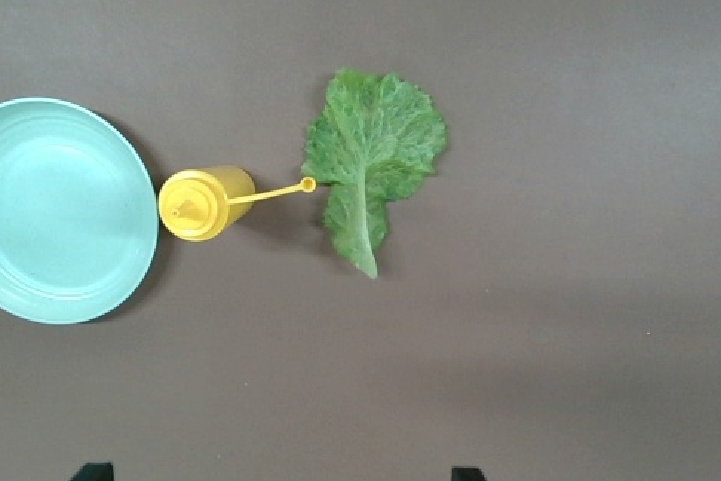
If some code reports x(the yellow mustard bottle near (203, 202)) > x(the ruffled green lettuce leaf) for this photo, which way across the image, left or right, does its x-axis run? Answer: left
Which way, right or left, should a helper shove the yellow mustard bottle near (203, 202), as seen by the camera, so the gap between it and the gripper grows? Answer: left
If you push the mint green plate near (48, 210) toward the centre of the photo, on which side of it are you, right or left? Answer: left
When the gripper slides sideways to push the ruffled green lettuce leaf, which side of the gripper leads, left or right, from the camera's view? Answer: right
